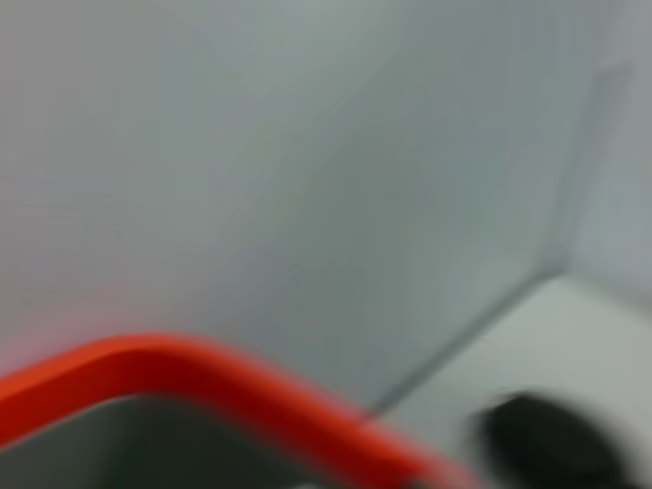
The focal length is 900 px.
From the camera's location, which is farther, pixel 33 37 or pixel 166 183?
pixel 166 183

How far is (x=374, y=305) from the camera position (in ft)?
1.77

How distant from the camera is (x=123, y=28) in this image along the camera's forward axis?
28.1 centimetres

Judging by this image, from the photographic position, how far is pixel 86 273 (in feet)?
1.05

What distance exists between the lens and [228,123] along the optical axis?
34.7cm

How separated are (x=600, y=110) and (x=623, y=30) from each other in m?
0.07

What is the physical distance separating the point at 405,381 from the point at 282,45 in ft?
1.13

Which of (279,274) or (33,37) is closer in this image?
(33,37)

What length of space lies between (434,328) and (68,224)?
0.39m

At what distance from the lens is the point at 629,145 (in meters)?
0.78

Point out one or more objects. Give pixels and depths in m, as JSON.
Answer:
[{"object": "orange-red handle clip", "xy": [126, 381], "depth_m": 0.344}]

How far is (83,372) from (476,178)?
0.33m

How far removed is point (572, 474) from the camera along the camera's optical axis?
1.458ft

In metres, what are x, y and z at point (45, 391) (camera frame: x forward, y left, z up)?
(0.317, 0.099, -0.052)

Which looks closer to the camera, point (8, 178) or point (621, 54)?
point (8, 178)

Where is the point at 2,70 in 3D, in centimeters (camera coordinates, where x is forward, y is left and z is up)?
(25.2, 9.1, 4.9)

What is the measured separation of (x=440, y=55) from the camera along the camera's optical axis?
1.524 feet

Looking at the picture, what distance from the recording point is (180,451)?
0.36m
